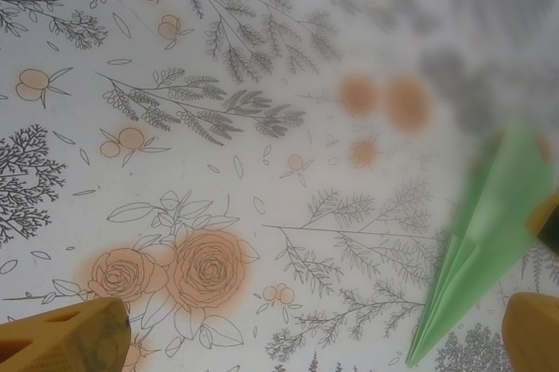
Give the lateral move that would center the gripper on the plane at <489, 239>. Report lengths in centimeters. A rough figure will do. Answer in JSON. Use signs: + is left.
{"left_cm": -14}
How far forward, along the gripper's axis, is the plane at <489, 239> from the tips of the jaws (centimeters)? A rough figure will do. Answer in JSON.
{"answer_cm": 18}
